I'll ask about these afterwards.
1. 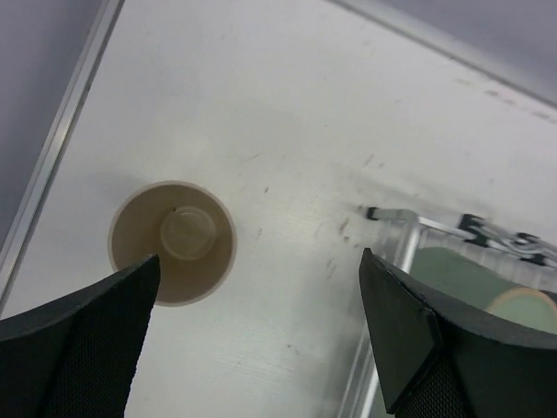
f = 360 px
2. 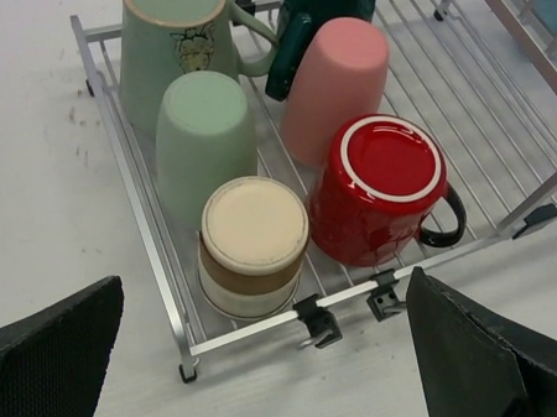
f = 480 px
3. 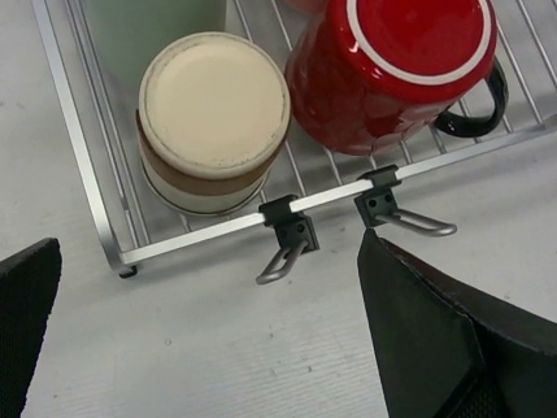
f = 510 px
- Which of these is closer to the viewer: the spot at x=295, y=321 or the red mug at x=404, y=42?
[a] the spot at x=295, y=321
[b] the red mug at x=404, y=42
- b
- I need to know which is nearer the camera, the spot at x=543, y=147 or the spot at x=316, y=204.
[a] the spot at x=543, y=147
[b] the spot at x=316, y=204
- b
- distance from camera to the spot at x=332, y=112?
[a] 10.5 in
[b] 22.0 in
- a
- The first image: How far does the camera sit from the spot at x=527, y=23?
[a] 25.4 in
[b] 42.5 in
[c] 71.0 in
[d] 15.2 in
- d
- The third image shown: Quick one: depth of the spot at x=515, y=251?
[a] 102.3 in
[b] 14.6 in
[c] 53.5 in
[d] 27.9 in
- b
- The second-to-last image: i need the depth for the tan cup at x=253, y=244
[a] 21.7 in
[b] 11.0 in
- b
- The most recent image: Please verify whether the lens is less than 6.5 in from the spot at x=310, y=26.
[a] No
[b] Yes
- a
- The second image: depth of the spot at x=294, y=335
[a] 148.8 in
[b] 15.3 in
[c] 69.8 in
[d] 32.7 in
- b
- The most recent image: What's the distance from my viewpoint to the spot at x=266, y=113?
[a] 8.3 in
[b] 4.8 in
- a
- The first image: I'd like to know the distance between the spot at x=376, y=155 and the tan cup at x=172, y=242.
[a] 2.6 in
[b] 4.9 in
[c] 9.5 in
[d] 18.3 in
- c
